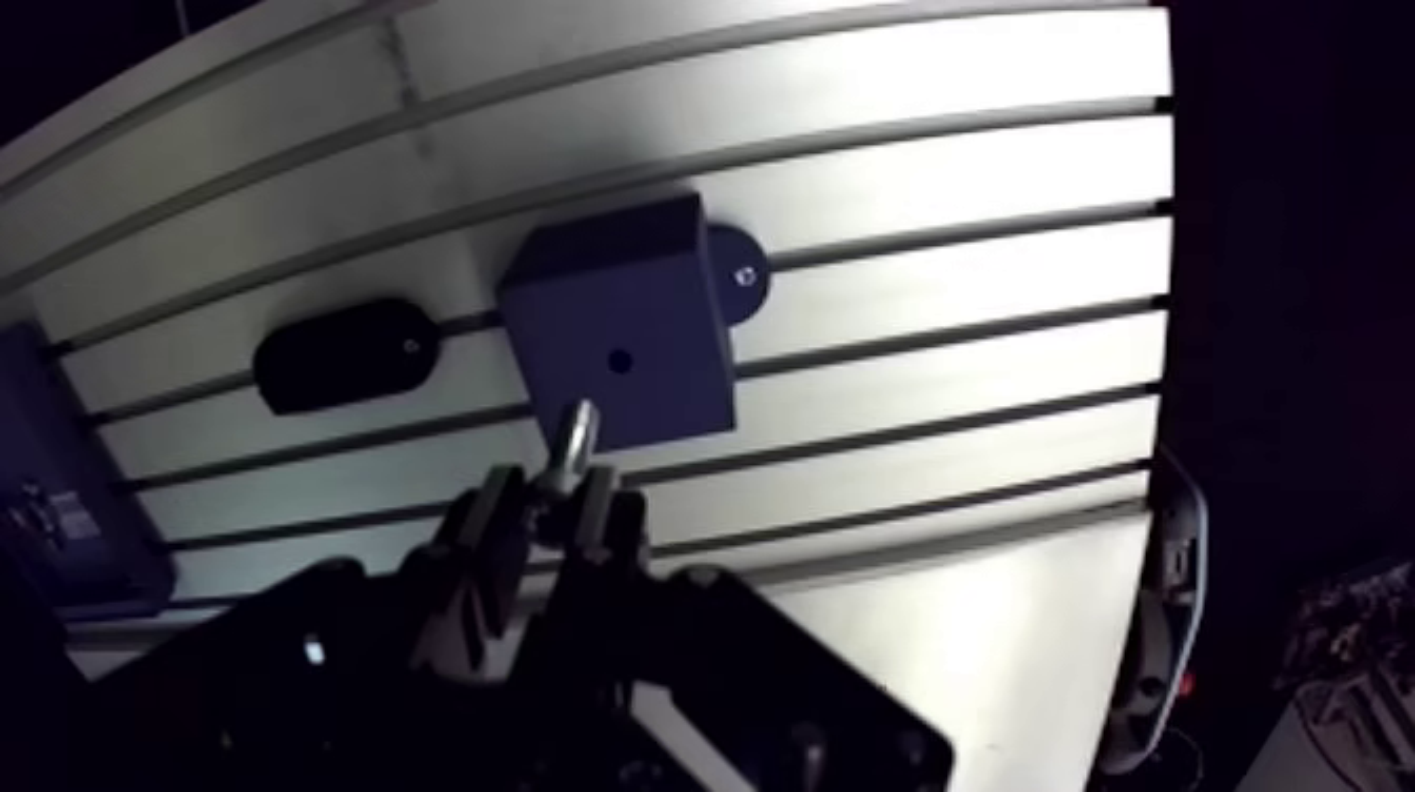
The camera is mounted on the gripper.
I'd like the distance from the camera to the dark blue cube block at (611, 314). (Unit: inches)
It's roughly 11.2 in from the lens.

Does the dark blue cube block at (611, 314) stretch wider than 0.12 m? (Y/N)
N.

